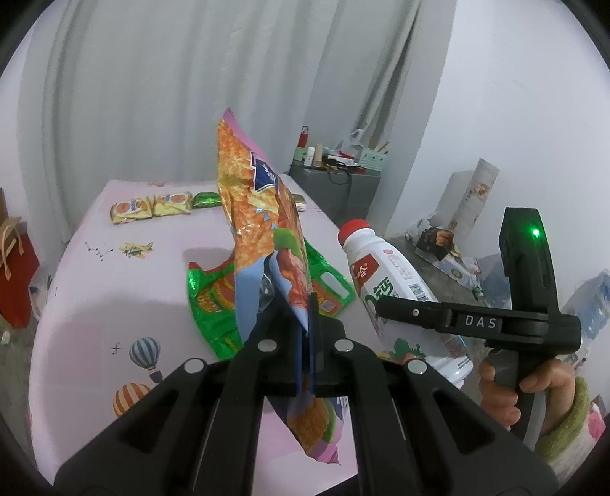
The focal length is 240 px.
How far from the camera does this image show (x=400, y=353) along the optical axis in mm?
165

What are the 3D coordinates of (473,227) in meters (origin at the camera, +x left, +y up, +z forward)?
(-1.217, 0.119, 1.391)

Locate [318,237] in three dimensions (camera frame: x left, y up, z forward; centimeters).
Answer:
(-2.4, 1.2, 49.6)

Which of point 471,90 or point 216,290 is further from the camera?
point 471,90

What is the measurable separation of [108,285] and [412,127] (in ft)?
5.20

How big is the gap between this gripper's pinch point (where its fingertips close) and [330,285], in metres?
0.22

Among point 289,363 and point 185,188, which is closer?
point 289,363

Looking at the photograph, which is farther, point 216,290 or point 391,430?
point 216,290

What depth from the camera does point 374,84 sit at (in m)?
1.23

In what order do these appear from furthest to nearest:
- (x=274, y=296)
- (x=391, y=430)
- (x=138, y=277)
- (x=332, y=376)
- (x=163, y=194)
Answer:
(x=163, y=194) > (x=138, y=277) > (x=274, y=296) > (x=332, y=376) > (x=391, y=430)

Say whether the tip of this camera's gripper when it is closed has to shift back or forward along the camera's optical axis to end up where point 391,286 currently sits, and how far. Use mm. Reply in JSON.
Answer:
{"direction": "forward", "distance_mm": 58}

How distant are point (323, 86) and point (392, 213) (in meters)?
0.91

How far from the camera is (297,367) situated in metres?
0.07

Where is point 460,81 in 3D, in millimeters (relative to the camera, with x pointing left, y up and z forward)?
(-1010, 1064, 1007)

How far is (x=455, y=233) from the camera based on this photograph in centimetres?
143.1

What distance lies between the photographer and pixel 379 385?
0.184ft

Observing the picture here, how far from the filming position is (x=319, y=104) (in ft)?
3.84

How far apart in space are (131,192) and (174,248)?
0.987ft

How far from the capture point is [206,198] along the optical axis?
19.14 inches

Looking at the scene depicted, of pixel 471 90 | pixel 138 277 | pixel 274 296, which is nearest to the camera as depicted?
pixel 274 296

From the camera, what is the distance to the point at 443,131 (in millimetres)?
1220

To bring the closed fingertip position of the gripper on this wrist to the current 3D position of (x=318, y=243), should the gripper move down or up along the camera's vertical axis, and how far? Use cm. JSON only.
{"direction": "up", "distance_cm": 3.4}

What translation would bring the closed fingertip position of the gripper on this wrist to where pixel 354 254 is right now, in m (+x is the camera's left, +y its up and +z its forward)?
(-0.048, 0.024, 0.100)

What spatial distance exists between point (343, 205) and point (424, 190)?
0.67 meters

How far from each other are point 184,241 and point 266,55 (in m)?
0.93

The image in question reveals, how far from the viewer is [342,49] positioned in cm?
97.8

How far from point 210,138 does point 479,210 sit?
1.68 m
